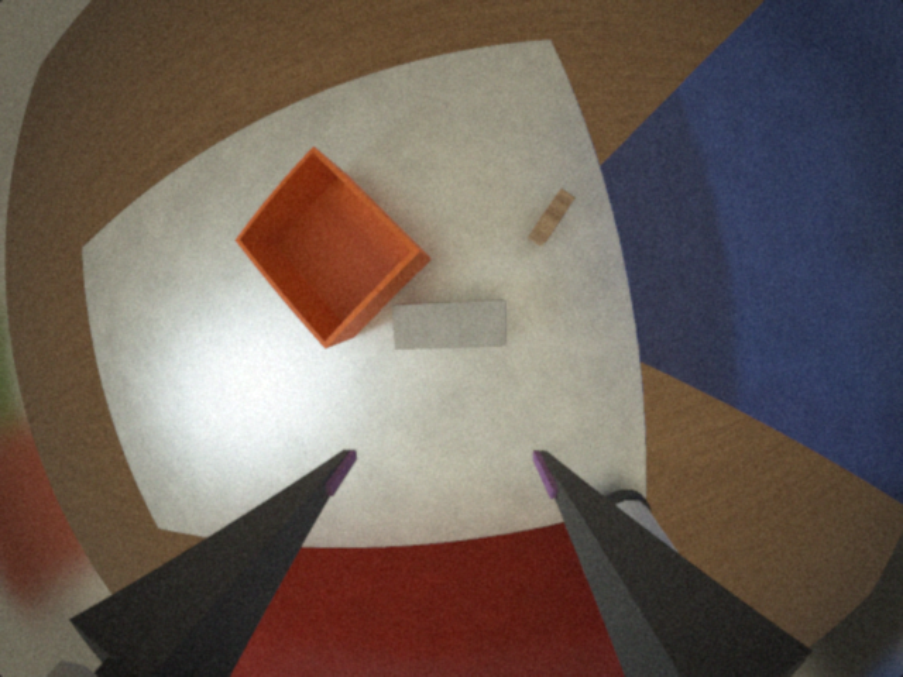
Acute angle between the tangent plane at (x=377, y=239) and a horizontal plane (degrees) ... 0
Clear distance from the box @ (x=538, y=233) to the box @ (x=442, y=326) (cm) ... 7.1
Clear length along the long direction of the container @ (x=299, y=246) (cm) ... 14.7
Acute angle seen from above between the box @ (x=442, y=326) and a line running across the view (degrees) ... 3
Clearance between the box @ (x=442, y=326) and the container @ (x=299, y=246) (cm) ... 1.1
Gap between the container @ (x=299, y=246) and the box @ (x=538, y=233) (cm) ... 10.6
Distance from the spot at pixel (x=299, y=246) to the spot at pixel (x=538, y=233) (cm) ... 27.1
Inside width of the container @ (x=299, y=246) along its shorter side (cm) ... 11.7
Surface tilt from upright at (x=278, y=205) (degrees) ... 0
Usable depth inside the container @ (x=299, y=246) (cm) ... 7.5
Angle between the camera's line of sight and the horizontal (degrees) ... 81
